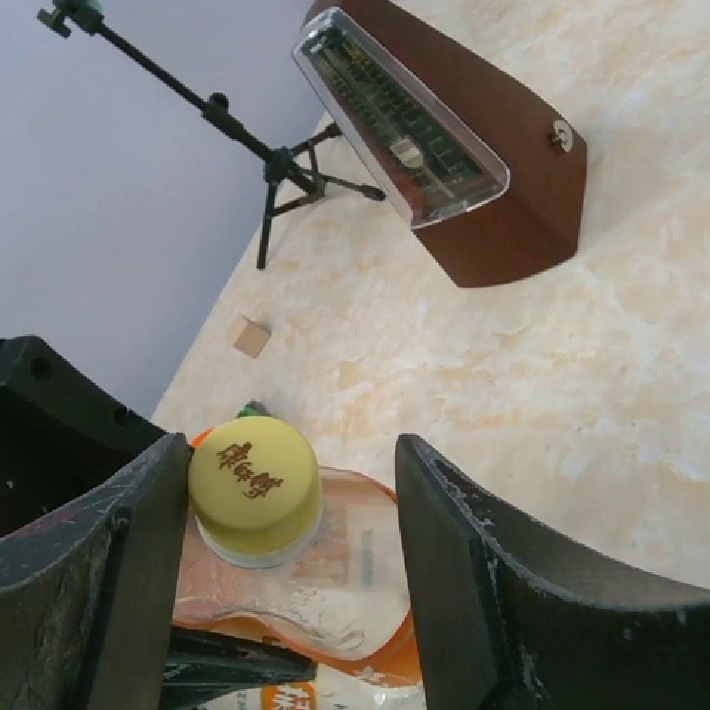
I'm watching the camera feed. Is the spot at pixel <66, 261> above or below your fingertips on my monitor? above
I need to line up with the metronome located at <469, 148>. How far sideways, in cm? right by 9.4
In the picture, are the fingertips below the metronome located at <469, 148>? yes
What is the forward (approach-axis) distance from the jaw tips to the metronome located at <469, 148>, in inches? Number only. 9.6
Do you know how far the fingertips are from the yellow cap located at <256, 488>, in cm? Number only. 1.5
